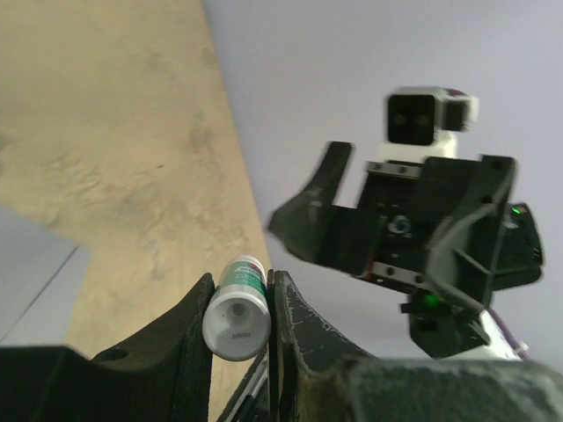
The distance from the camera to the spot at 84,316 exceeds that to the spot at 446,131 by 70 mm.
Measured in 3D, the distance from the spot at 431,182 to the spot at 508,101 is 501 mm.
Depth-wise, of the spot at 508,101 and the spot at 86,60, the nearer is the spot at 86,60.
From the viewpoint of this photo, the spot at 245,93 is 795 mm away.
Measured from the camera, the spot at 265,381 is 706 mm away.
In camera coordinates, the spot at 431,182 has a depth of 274 mm.
